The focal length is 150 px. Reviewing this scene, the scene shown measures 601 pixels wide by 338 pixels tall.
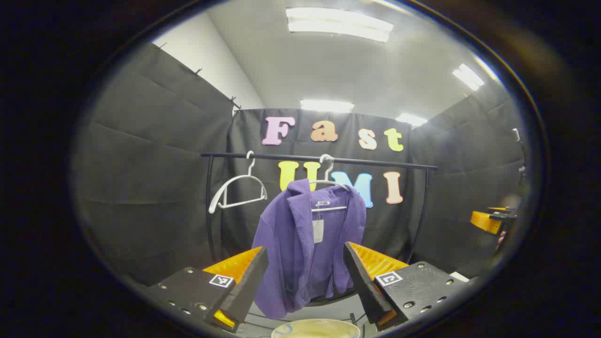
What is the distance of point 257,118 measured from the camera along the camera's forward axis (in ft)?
4.36

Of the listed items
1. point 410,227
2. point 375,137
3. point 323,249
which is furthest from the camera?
point 375,137

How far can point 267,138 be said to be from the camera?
51.17 inches

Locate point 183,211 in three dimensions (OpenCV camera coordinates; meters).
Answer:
(-0.800, 0.314, 0.749)

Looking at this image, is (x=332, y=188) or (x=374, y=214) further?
(x=374, y=214)

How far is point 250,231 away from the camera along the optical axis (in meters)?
0.99

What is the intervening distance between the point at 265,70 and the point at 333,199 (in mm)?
2292

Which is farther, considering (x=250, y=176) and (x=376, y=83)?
(x=376, y=83)

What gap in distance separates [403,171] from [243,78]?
248.6cm

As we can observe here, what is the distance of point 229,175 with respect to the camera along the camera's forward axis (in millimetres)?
1103

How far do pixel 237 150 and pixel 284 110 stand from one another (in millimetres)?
649

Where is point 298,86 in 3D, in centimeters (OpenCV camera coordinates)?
(-4.0, -161.1, 216.5)

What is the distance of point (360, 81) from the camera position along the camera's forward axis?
1.86 m

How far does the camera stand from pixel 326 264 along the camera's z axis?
51.1 centimetres

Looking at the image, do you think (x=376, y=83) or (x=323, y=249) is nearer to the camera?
(x=323, y=249)

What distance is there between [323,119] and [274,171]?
2.409 ft

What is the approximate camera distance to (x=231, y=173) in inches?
43.25

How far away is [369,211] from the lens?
3.449ft

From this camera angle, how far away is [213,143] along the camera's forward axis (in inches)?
43.16

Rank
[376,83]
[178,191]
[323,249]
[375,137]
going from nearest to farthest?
1. [323,249]
2. [178,191]
3. [375,137]
4. [376,83]

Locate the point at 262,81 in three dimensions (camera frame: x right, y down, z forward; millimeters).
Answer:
(-635, -1663, 2010)

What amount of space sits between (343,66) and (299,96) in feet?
3.60

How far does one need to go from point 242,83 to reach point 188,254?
2340 millimetres
